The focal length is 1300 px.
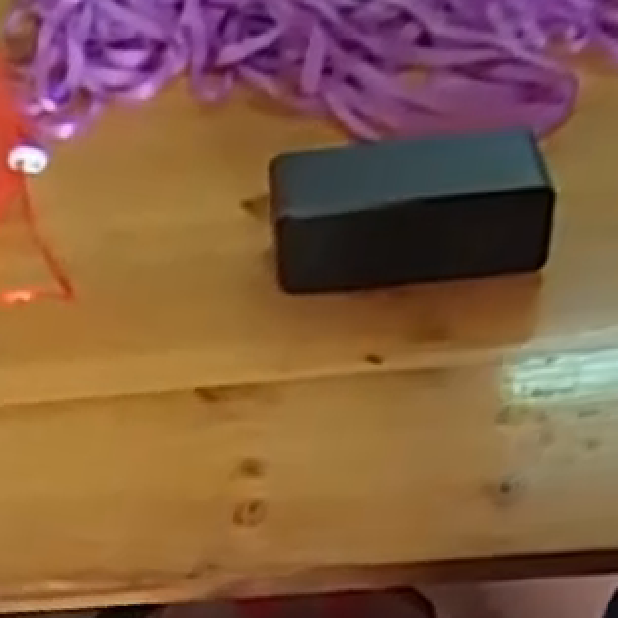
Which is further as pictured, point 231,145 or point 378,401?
point 231,145

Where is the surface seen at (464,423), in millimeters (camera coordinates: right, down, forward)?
(68, 51, 584)

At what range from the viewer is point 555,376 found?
599 mm

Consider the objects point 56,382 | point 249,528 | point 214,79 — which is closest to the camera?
point 249,528

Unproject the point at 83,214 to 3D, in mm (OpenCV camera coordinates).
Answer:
(-121, -51, 696)

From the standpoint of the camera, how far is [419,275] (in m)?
0.65

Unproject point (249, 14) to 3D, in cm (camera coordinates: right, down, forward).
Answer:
(-3.7, -17.9, 80.6)

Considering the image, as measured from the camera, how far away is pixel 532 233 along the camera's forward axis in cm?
64.1

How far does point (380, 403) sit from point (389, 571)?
0.283ft

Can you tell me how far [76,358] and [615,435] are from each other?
0.25 metres

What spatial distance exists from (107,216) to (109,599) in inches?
9.39

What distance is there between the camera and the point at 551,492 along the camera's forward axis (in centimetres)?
55.7

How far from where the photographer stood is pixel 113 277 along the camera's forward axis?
664 mm

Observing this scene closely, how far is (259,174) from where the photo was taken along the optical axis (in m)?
0.72

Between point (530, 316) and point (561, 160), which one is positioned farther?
point (561, 160)

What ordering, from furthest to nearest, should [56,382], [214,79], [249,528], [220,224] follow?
[214,79] → [220,224] → [56,382] → [249,528]

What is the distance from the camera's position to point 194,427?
1.942 ft

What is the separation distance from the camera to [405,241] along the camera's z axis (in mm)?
634

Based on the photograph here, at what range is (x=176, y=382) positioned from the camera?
2.011 feet

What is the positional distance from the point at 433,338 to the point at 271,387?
80 millimetres

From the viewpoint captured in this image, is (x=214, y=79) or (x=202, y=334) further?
(x=214, y=79)

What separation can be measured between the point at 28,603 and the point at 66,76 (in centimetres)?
36.6

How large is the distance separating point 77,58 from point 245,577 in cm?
38.8
